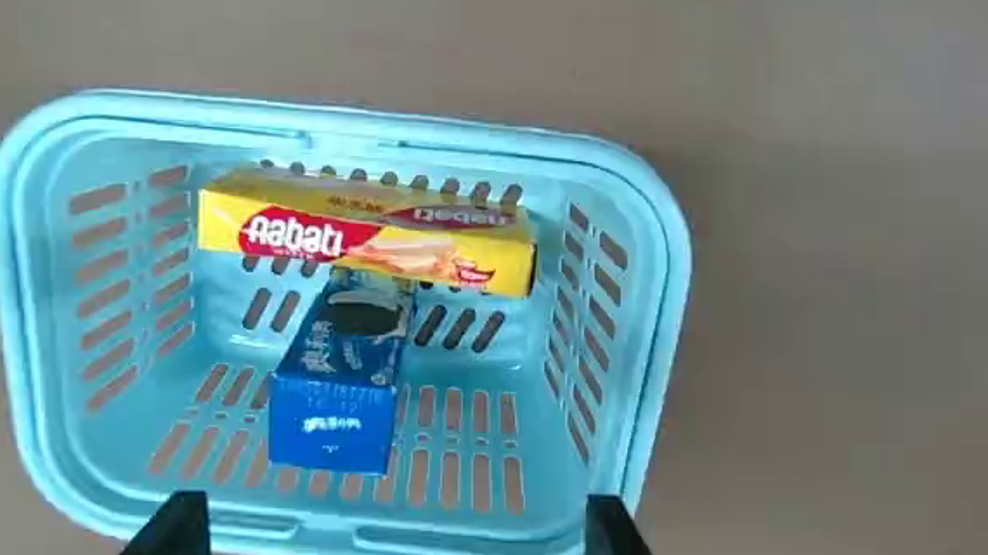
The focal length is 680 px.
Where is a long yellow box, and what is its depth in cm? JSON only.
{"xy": [401, 231], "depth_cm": 38.8}
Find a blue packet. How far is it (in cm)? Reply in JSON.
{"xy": [335, 387], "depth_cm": 33.2}
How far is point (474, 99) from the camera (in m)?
0.455
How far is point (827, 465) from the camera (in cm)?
53.3
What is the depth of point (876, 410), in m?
0.516
